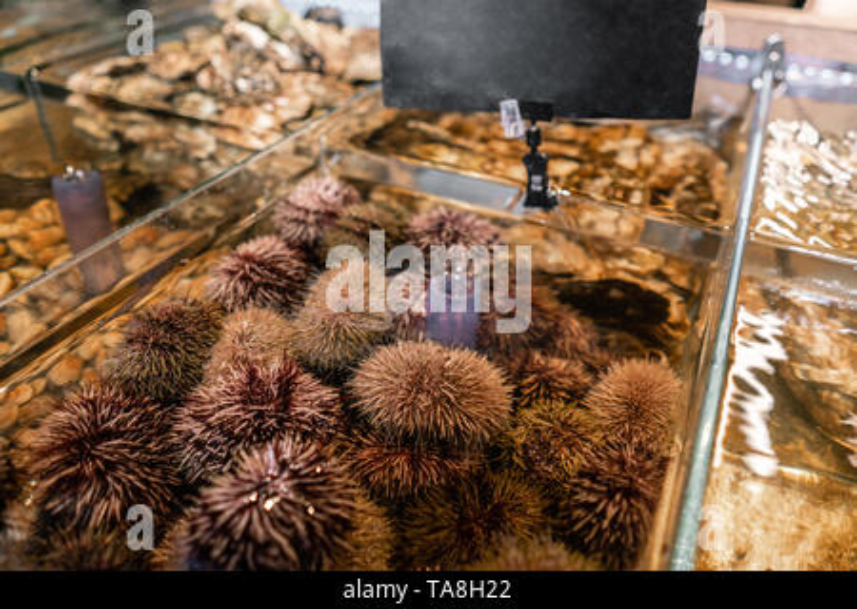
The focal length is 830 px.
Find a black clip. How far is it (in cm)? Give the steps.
Location: (538, 158)
Edges: (534, 101), (539, 208)
Span in the image = √((539 - 534)² + (208 - 101)²) = 107 px
True span ≈ 8.1 cm
Depth = focal length × true span / span in the image = 830 × 8.1 / 107 = 62.8 cm
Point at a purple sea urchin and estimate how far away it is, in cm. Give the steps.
Location: (271, 512)
Edges: (178, 549), (351, 482)
Span in the image = √((351 - 178)² + (549 - 482)²) = 186 px
True span ≈ 8.4 cm
Depth = focal length × true span / span in the image = 830 × 8.4 / 186 = 37.5 cm
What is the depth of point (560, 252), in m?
0.611
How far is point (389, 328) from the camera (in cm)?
49.0
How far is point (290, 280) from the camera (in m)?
0.538
